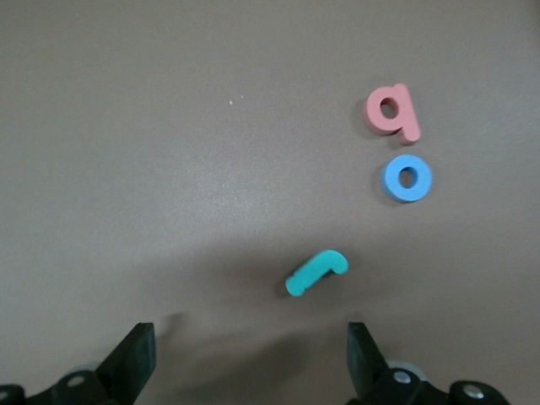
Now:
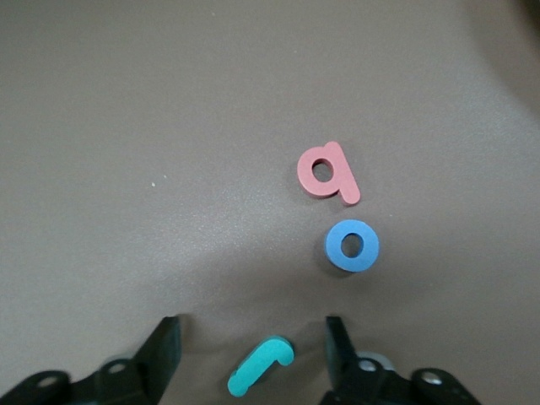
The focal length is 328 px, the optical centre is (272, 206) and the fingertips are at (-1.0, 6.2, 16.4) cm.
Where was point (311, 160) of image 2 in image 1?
[380, 98]
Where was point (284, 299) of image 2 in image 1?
[340, 219]
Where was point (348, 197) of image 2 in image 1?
[409, 135]
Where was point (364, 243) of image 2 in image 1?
[419, 177]
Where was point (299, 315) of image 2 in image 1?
[351, 236]
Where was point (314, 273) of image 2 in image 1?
[369, 200]
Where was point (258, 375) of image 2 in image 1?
[315, 279]
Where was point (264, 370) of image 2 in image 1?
[320, 275]
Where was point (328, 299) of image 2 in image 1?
[380, 224]
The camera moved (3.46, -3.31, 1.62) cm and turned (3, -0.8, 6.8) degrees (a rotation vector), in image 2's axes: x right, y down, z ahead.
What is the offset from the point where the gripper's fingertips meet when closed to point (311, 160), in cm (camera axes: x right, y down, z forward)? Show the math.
Same point in image 1: (380, 98)
Lens distortion: small
Without the rotation = (380, 98) rotated by (-3, 0.8, -6.8) degrees = (371, 104)
Shift in x = 371 - 311 = 60 px
Pixels from centre = 371 - 272 = 99 px
Depth = (focal length * move right - pixels from centre * move ahead) / shift = (328 * 3.46 - 99 * 1.62) / 60 = (1134.88 - 160.38) / 60 = 974.5 / 60 = 16.2 cm
Right of the camera = (x - centre x) * depth / focal length = (311 - 272) * 16.2 / 328 = 1.9 cm
Down from the camera = (y - centre y) * depth / focal length = (160 - 206) * 16.2 / 328 = -2.3 cm
From the fingertips = (right, down, depth) - fingertips = (1.9, -2.3, 16.2) - (-1.0, 6.2, 16.4) = (2.9, -8.5, -0.2) cm
Is that point where the fingertips would close? no
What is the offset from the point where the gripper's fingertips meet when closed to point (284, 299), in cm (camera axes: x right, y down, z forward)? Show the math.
Same point in image 1: (340, 219)
Lens distortion: small
Without the rotation = (340, 219) rotated by (-3, 0.8, -6.8) degrees = (347, 228)
Shift in y = 228 - 299 = -71 px
Pixels from centre = 228 - 206 = 22 px
Depth = (focal length * move down - pixels from centre * move ahead) / shift = (328 * (-3.31) - 22 * 1.62) / (-71) = (-1085.68 - 35.64) / (-71) = -1121.32 / (-71) = 15.8 cm
Right of the camera = (x - centre x) * depth / focal length = (284 - 272) * 15.8 / 328 = 0.6 cm
Down from the camera = (y - centre y) * depth / focal length = (299 - 206) * 15.8 / 328 = 4.5 cm
From the fingertips = (right, down, depth) - fingertips = (0.6, 4.5, 15.8) - (-1.0, 6.2, 16.4) = (1.6, -1.7, -0.6) cm
Is that point where the fingertips would close? maybe
